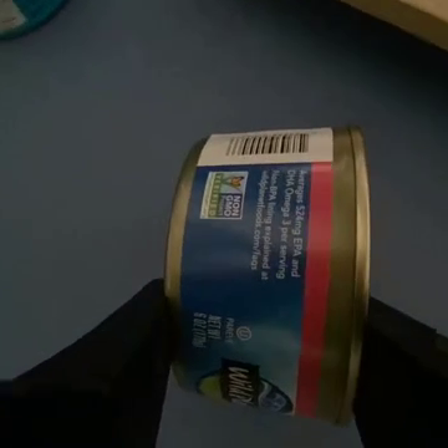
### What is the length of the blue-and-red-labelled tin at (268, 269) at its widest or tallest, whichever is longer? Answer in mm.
The longest side of the blue-and-red-labelled tin at (268, 269) is approximately 66 mm.

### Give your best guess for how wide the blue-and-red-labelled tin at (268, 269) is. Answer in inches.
The real width of the blue-and-red-labelled tin at (268, 269) is roughly 1.7 in.

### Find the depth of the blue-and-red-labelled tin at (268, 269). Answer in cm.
The blue-and-red-labelled tin at (268, 269) has a depth from the camera of 8.2 cm.

